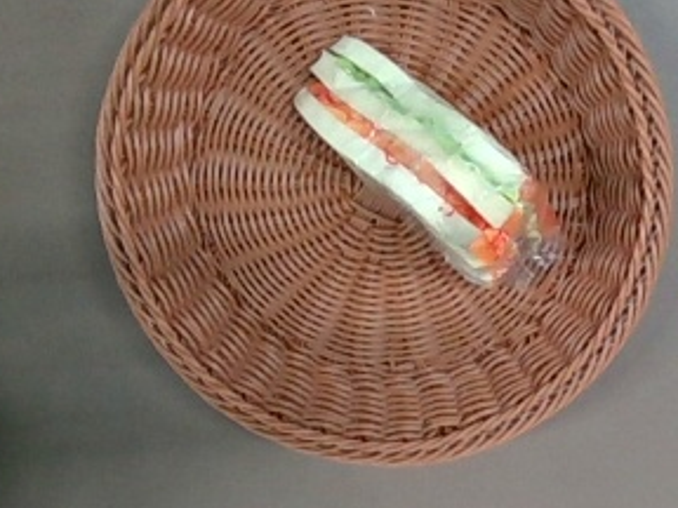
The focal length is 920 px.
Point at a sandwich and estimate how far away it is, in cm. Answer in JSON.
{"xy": [429, 163], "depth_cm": 41.0}
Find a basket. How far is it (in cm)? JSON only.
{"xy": [241, 313], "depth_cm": 52.5}
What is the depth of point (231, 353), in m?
0.513
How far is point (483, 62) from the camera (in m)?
0.481
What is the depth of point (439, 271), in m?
0.514
